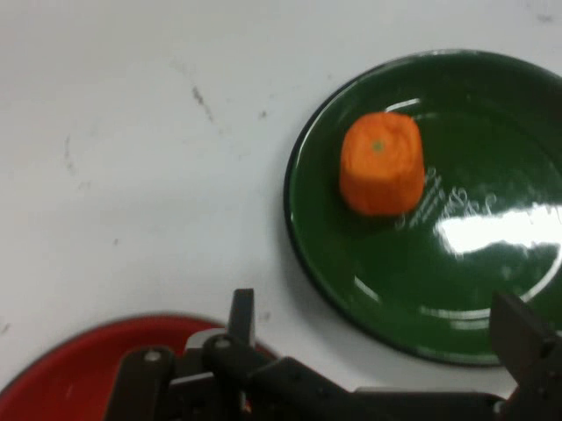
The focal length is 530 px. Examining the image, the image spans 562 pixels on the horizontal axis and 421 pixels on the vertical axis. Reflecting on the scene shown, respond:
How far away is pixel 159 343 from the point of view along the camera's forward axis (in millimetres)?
354

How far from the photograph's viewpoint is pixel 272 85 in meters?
0.449

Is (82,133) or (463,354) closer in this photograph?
(463,354)

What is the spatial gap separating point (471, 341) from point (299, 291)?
115mm

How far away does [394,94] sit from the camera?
411 millimetres

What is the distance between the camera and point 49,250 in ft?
1.352

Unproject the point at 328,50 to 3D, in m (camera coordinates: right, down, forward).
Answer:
(0.040, -0.137, 0.456)

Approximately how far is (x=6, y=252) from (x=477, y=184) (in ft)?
1.176

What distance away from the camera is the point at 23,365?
1.229ft

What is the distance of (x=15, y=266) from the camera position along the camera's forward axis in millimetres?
410

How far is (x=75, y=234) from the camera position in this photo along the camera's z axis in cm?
41.5

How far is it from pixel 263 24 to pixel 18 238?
27.4cm

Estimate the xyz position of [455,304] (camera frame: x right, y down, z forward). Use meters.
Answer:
(0.112, 0.061, 0.345)

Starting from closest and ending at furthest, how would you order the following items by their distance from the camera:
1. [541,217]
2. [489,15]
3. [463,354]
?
[463,354]
[541,217]
[489,15]

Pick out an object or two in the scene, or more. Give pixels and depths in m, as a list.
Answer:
- green plate [352,263]: 0.365 m
- orange fruit [379,163]: 0.346 m

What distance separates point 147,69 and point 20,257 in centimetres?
19.2

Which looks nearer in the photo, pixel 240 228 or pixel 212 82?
pixel 240 228

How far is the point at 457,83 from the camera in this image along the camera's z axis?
0.404m
